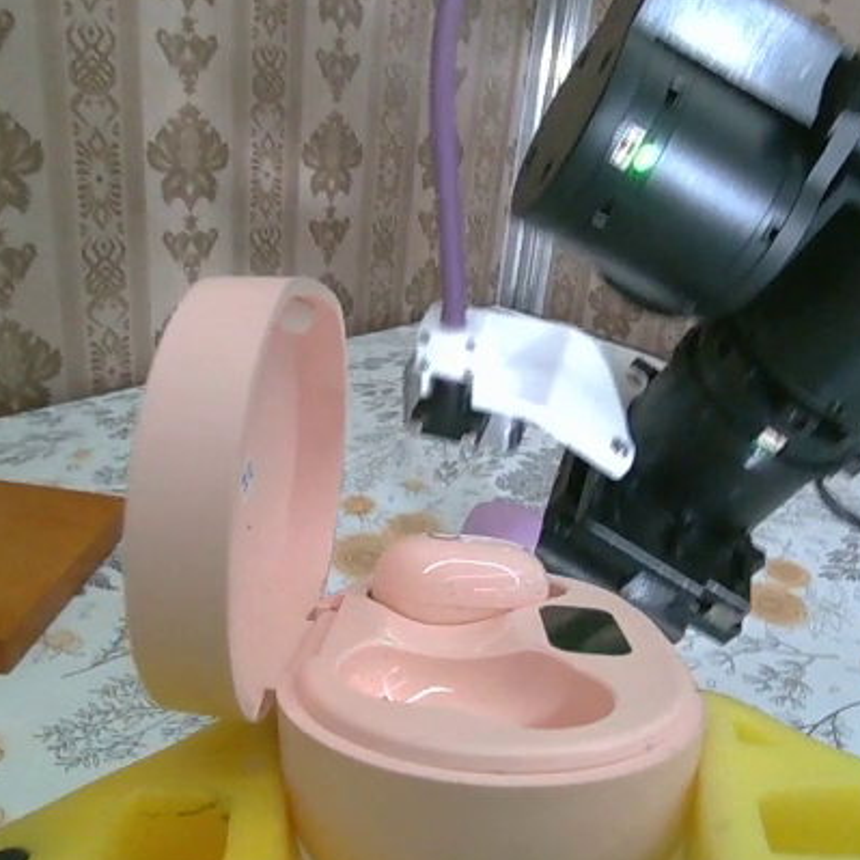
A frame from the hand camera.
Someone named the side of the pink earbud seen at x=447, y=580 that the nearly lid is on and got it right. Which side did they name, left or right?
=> left
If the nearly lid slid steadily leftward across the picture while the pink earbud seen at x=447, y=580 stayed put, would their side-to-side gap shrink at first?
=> no
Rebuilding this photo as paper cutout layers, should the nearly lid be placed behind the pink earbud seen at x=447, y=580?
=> no
